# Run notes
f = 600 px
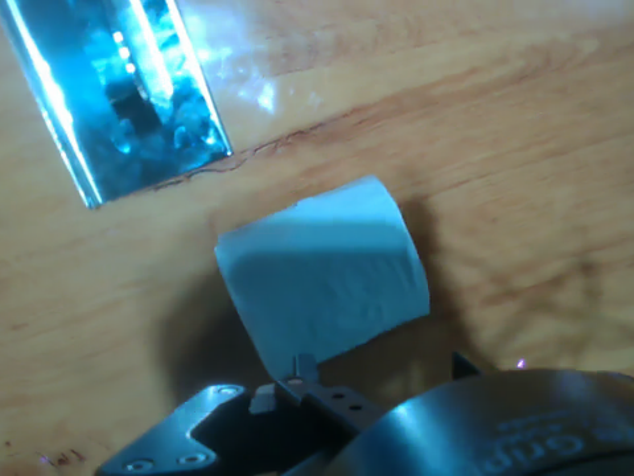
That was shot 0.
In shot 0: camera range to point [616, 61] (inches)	17
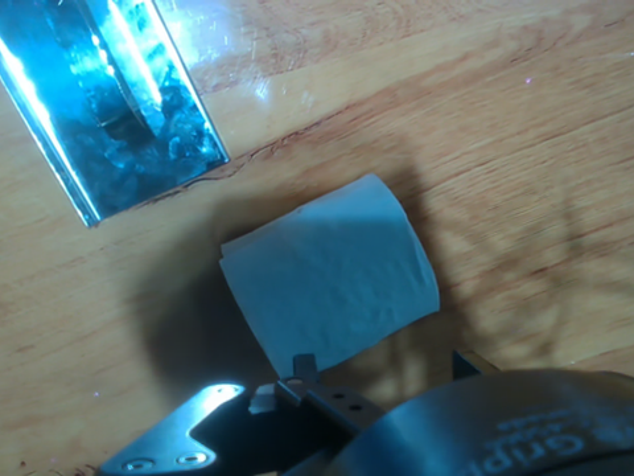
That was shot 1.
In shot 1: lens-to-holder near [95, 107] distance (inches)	15
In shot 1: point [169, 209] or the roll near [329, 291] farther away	point [169, 209]
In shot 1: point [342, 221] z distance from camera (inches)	13
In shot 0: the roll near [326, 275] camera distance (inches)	13
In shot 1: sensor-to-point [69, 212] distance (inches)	15
